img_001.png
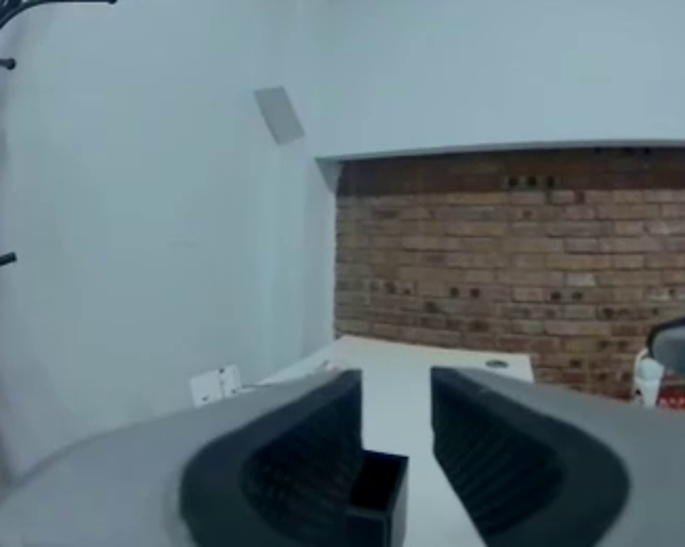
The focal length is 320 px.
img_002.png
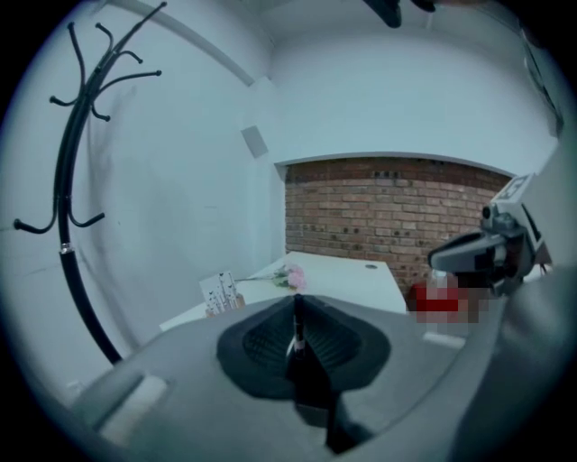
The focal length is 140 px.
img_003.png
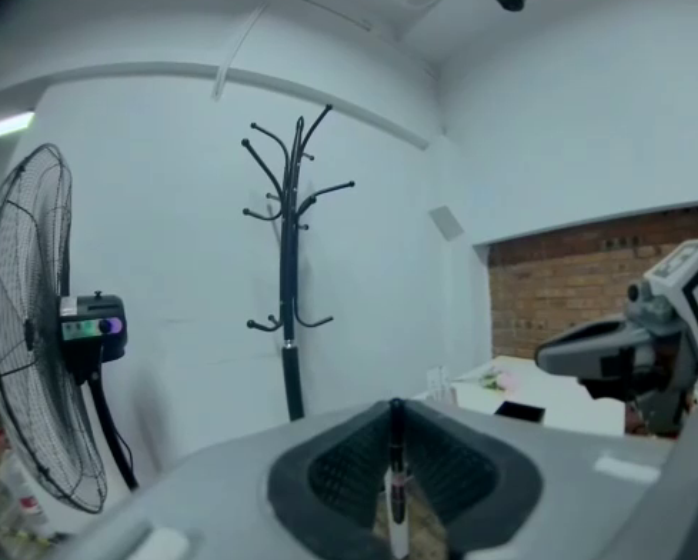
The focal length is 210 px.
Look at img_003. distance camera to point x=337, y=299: 91.2 cm
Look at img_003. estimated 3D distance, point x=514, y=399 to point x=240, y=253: 105.0 cm
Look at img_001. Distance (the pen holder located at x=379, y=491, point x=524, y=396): 32.1 cm
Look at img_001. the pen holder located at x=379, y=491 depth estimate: 32.3 cm
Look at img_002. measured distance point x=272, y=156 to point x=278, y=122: 29.9 cm
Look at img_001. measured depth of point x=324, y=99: 111.2 cm
